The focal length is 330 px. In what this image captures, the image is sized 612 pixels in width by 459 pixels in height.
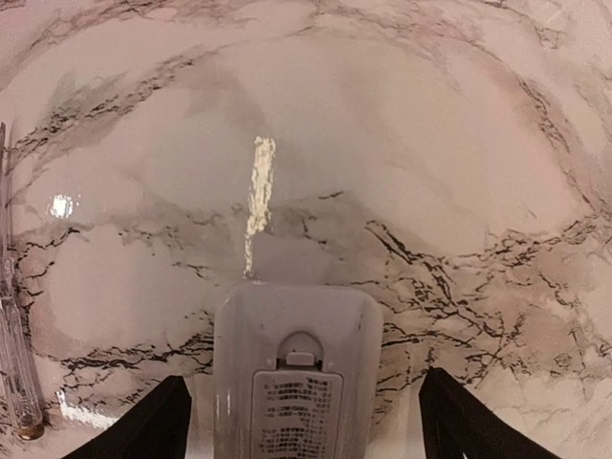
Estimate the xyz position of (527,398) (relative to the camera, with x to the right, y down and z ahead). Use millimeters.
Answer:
(100, 75, 107)

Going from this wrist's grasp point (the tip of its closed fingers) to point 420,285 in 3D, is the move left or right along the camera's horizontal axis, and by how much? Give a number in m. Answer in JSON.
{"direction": "right", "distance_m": 0.040}

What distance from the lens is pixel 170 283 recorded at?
103mm

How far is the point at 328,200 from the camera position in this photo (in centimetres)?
10.8

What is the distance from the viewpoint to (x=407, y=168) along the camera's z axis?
11.1 cm

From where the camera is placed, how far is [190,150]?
4.21 inches

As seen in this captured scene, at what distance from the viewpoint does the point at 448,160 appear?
0.11m

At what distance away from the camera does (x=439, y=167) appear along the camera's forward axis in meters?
0.11

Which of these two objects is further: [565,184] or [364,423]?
[565,184]

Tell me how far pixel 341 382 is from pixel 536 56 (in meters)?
0.17

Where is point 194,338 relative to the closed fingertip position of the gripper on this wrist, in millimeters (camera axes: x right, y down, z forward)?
(-37, -14, 8)

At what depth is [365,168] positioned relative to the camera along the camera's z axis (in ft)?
0.36

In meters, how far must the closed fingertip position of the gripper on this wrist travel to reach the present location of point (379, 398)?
0.03

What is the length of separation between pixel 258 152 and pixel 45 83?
10.5cm

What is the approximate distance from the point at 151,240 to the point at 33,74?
0.10 metres

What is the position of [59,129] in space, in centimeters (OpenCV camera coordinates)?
(-9.6, -3.9, 10.4)

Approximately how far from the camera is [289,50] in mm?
112

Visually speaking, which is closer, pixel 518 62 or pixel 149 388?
pixel 149 388

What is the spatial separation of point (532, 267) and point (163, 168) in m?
0.15

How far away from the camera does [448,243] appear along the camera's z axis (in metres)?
0.11

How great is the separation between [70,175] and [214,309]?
0.246ft

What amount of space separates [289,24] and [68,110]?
96 millimetres

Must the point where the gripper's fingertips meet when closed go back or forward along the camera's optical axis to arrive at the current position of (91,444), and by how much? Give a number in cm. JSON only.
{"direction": "back", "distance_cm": 4.1}

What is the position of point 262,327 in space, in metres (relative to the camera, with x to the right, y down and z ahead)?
(-0.010, 0.026, 0.084)
